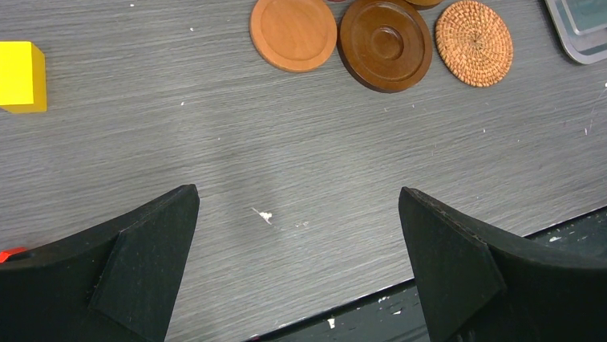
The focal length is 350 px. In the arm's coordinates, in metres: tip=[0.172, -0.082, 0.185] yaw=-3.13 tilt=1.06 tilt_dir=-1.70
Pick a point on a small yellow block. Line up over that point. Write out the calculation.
Small yellow block: pixel (19, 57)
Where the gripper would land: (250, 201)
Error right in the picture ≈ -0.183 m
Error up in the picture ≈ 0.106 m
Picture right, in the arm's axes = (cos(yaw), sin(yaw)) = (cos(-3.13), sin(-3.13)) = (-1.000, -0.012)
Picture up, in the arm's axes = (-sin(yaw), cos(yaw)) = (0.012, -1.000)
Move = error right × picture right + error up × picture up = -0.183 × (-1.000, -0.012) + 0.106 × (0.012, -1.000) = (0.184, -0.104) m
New position = tip + move = (0.172, -0.082) + (0.184, -0.104) = (0.356, -0.186) m
Length of the move = √(0.184² + (-0.104)²) = 0.211 m
Already lined up (within 0.02 m)? 0.211 ≥ 0.02, so no
